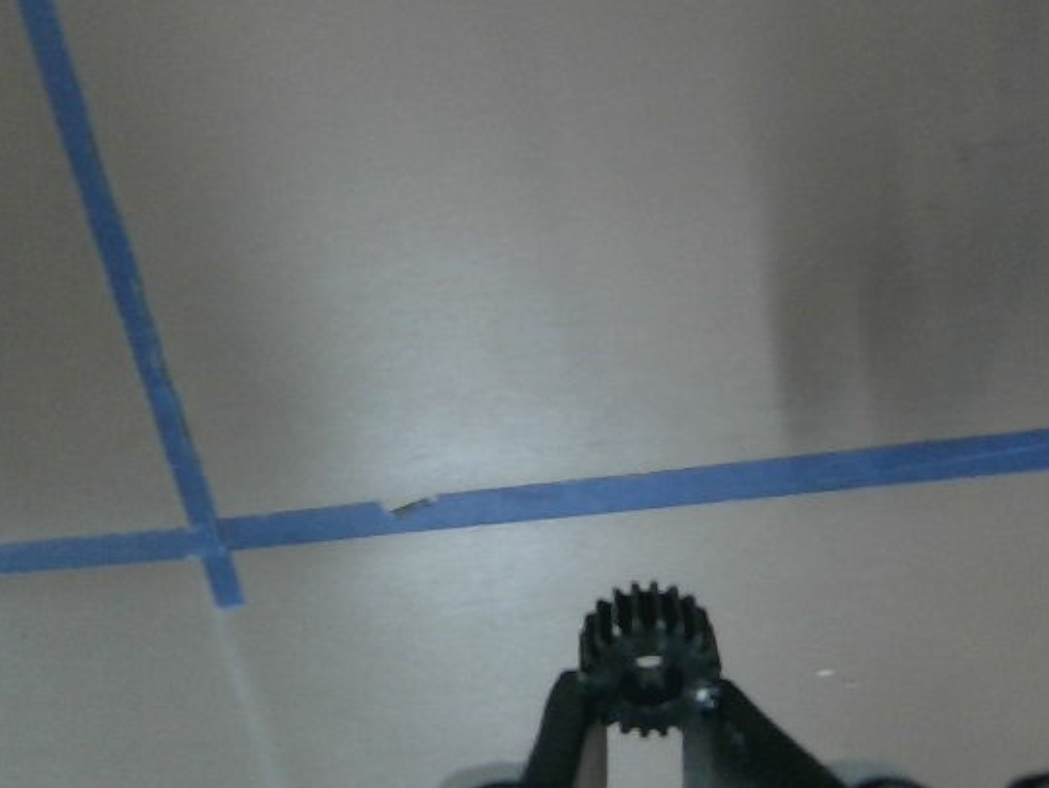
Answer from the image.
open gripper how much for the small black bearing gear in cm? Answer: 2.2
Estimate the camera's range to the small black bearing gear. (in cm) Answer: 14.7
